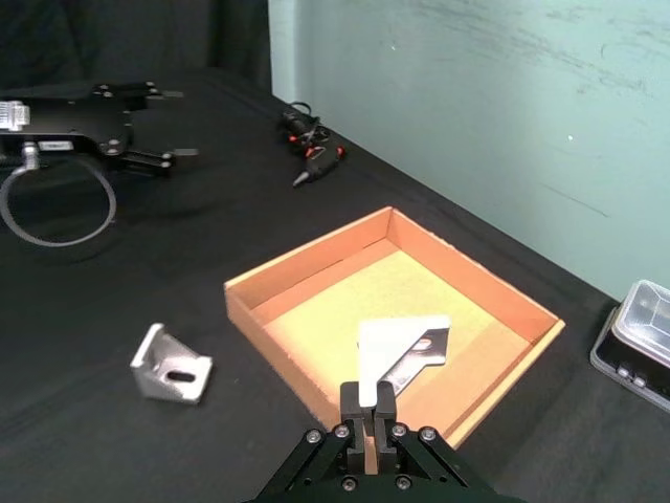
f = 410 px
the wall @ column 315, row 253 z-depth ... 38.9 cm.
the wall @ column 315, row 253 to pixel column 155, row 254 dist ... 15.8 cm.
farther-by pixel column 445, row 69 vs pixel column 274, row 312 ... 41.7 cm.
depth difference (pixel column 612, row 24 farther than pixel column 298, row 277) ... 17.4 cm.
